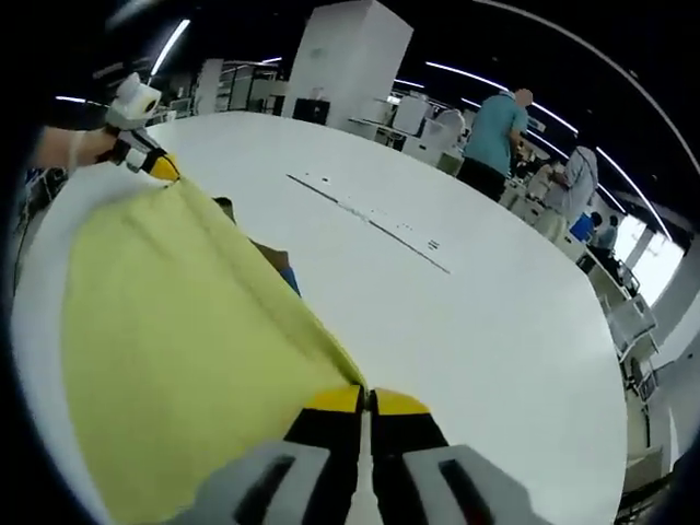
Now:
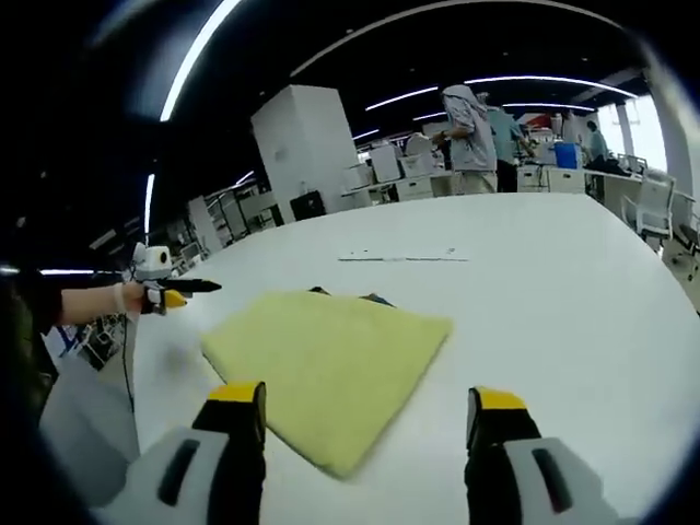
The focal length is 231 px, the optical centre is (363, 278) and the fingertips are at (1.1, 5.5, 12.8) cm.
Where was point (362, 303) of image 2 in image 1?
[256, 261]
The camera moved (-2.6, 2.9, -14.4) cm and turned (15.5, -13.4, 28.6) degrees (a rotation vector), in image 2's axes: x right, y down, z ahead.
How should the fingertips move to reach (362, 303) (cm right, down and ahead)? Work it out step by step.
Same point in image 1: (256, 261)
Lens distortion: small
Corrected for the turn = (256, 261) rotated by (-15.5, 13.4, -28.6) degrees = (331, 360)
Shift in y = 360 - 303 = 57 px
Pixels from centre = 360 - 278 = 82 px
Depth = (focal length * move down - pixels from centre * move ahead) / shift = (231 * 2.9 - 82 * (-14.4)) / 57 = (669.9 - (-1180.8)) / 57 = 1850.7 / 57 = 32.5 cm
Right of the camera = (x - centre x) * depth / focal length = (362 - 363) * 32.5 / 231 = -0.1 cm
Down from the camera = (y - centre y) * depth / focal length = (303 - 278) * 32.5 / 231 = 3.5 cm
From the fingertips = (right, down, depth) - fingertips = (-0.1, 3.5, 32.5) - (1.1, 5.5, 12.8) = (-1.2, -2.0, 19.7) cm
Between the fingers? no
